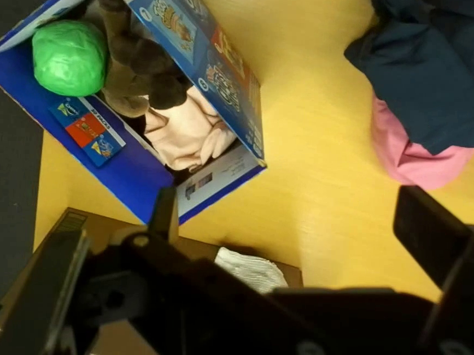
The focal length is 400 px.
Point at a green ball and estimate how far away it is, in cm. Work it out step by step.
Location: (69, 58)
Opposite edges: (69, 19), (69, 96)
Size in the image = 96 − 19 = 77 px
True size ≈ 7.4 cm
Depth = focal length × true size / size in the image = 400 × 7.4 / 77 = 38.4 cm
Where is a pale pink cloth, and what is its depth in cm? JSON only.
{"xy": [185, 131], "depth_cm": 49.8}
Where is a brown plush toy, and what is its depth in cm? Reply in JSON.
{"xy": [141, 63], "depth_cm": 34.7}
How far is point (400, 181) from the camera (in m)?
0.59
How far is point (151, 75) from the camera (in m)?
0.36
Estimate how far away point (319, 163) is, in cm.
64.0
